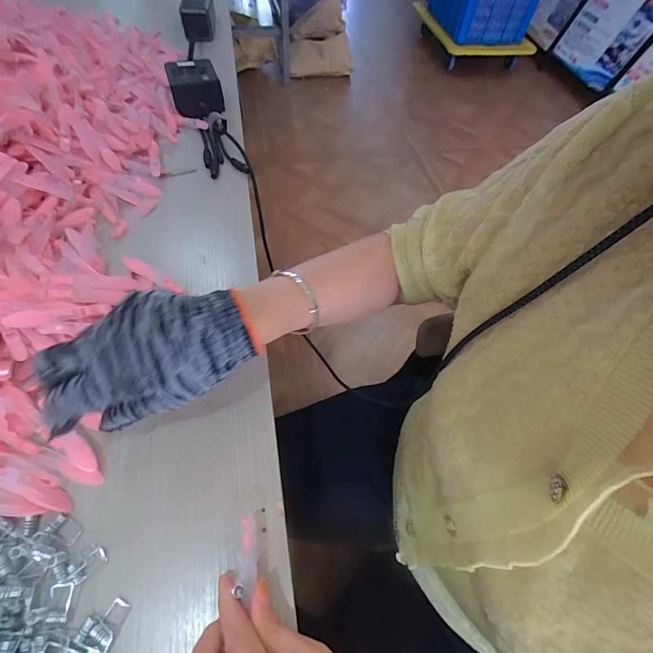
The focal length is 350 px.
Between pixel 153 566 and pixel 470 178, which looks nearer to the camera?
pixel 153 566

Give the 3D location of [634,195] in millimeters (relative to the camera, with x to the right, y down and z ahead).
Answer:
(153, -65, 173)

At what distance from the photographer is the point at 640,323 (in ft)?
0.519

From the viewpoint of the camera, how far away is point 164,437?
289 millimetres

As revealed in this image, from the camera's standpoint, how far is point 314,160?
1611 millimetres

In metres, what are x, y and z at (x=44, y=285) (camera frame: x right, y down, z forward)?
(-0.258, -0.038, 0.318)

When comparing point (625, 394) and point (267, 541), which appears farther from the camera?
point (267, 541)

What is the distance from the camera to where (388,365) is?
113.5 cm

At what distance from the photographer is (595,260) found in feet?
0.599

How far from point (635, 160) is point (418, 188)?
177.4 centimetres

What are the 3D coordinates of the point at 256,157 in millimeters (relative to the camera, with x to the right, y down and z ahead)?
(-316, -767, 1586)

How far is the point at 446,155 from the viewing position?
1.721m

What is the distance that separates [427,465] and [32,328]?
0.366 metres

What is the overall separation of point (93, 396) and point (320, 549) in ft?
1.264

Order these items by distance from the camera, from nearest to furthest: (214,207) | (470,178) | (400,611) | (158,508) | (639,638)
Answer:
(639,638)
(158,508)
(400,611)
(214,207)
(470,178)

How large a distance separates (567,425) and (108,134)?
57.5 cm

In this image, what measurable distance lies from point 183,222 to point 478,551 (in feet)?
1.750

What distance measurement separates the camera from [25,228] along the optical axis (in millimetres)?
357

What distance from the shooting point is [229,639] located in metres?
0.199

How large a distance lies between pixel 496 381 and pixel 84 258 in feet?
1.277

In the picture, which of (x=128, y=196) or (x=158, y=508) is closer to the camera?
(x=158, y=508)

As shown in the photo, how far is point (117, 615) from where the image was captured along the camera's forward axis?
229 mm

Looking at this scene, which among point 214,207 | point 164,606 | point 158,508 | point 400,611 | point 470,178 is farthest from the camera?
point 470,178
